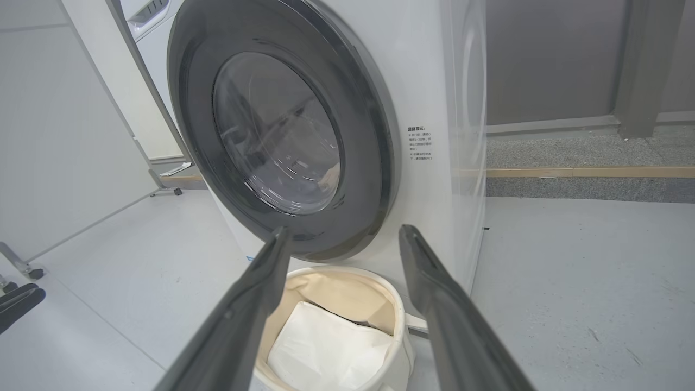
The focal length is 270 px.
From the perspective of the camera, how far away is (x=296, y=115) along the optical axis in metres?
0.47

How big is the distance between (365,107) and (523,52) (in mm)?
1006

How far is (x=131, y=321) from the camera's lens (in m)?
0.86

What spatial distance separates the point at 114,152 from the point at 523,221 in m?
2.37

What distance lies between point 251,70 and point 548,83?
3.603ft

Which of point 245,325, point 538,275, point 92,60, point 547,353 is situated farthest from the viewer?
point 92,60

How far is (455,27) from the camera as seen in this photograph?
332mm

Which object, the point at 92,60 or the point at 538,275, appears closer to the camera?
the point at 538,275

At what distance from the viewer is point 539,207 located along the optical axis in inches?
34.20

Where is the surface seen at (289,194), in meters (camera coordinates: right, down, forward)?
(-0.120, 0.000, 0.570)

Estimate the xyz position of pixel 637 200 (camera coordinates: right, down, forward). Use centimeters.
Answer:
(90.0, 1.8, 77.6)

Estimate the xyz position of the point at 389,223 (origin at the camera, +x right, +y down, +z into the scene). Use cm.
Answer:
(7.3, 4.9, 44.7)

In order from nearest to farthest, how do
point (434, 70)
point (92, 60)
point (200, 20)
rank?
point (434, 70) < point (200, 20) < point (92, 60)

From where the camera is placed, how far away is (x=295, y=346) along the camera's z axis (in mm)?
524

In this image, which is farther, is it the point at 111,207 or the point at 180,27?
the point at 111,207

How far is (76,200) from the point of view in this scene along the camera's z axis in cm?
159.4

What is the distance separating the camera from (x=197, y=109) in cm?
51.5

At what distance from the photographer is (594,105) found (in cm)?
95.8

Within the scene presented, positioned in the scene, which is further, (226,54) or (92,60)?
(92,60)

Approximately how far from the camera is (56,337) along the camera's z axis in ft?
2.82

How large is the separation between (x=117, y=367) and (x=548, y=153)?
149.4cm

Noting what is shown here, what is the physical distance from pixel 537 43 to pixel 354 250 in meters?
1.06

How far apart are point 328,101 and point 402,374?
1.408ft
